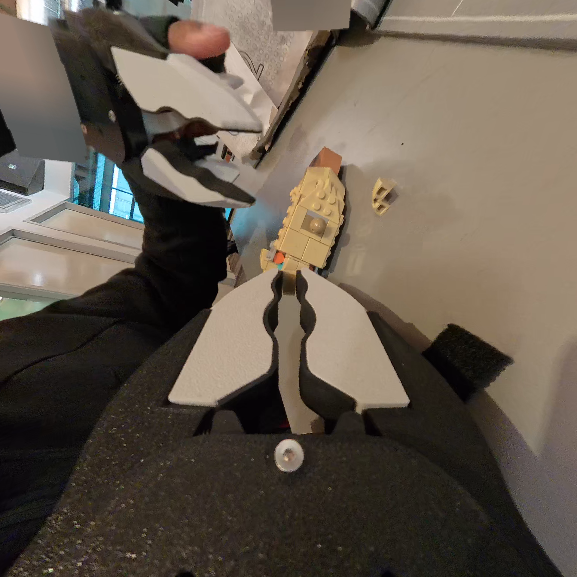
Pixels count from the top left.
1. How far is the tan brick at (288, 284) from the model at (312, 224)? (in centimetres)
approx 4.5cm
2. Which one's nearer, the tan brick at (288, 284) or the spot at (521, 337)?
The spot at (521, 337) is closest.
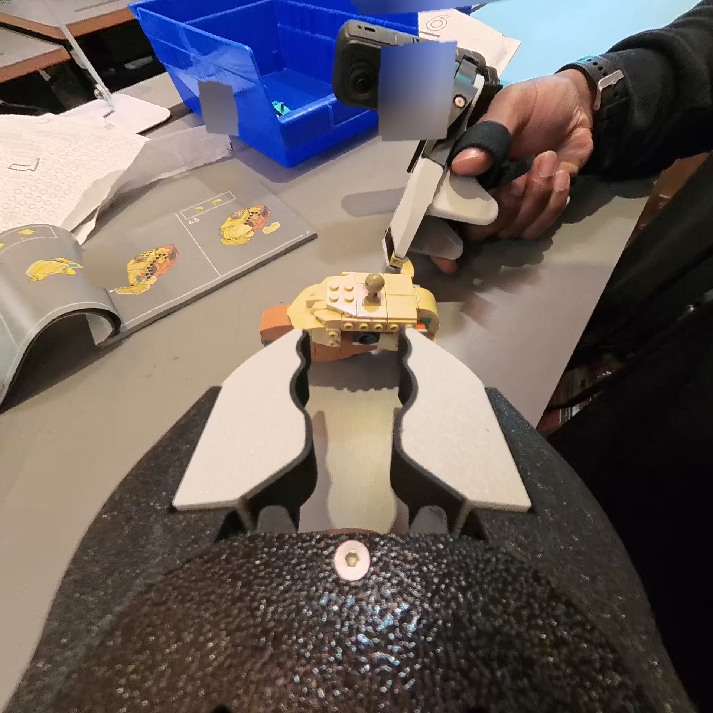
3. How far is the spot at (351, 163) from the grey table at (193, 386)? (in centimetres)
approx 29.7cm
4. Which one's nearer, the spot at (409, 324) or the grey table at (193, 386)?
The spot at (409, 324) is closest.
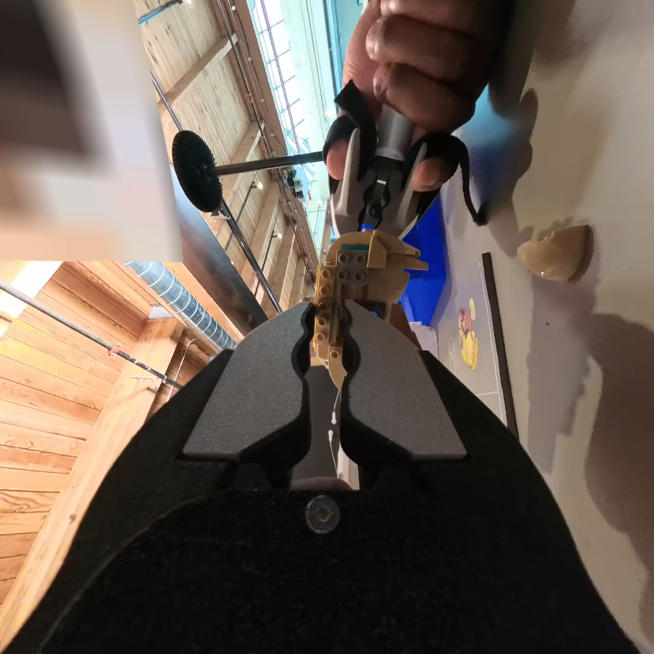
5. How far is the spot at (615, 420) from the blue block at (432, 252)? (in centimetres)
approx 26.5cm
6. Which one's nearer, the rod at (196, 170) or the blue block at (432, 252)?
The blue block is closest.
